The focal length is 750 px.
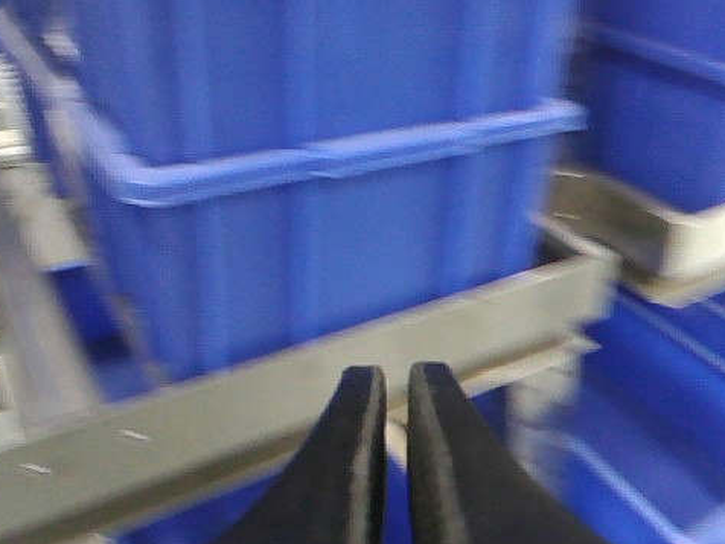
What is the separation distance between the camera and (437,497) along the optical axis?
81 mm

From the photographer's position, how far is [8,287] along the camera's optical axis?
60.2 centimetres

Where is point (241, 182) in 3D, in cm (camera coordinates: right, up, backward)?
(-7.4, 5.5, -46.4)

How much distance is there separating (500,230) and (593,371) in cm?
71.1

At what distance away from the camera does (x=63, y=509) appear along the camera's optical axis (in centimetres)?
50.8

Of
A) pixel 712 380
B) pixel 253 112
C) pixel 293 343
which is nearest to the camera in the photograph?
pixel 253 112

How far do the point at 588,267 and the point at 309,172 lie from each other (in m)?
0.323

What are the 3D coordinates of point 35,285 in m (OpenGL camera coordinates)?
(-0.255, -0.010, -0.605)

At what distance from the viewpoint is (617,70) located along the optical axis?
0.786 meters

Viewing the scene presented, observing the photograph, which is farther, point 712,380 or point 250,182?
point 712,380

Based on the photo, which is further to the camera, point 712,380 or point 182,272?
point 712,380

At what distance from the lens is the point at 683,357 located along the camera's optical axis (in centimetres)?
110.7

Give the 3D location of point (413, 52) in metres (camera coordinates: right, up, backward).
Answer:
(0.034, 0.146, -0.494)

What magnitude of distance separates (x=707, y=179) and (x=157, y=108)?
0.560 meters

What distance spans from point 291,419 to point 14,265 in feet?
0.864

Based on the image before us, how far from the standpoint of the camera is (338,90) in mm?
482

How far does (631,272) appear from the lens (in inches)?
31.41

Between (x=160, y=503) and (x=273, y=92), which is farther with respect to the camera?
(x=160, y=503)

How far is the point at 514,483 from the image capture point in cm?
8.3

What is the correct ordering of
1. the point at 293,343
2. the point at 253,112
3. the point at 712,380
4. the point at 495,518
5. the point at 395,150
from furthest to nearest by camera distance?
the point at 712,380, the point at 293,343, the point at 395,150, the point at 253,112, the point at 495,518

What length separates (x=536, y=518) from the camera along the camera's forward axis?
0.248 ft

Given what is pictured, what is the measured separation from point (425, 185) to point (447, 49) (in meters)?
0.098

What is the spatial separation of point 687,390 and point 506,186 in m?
0.683
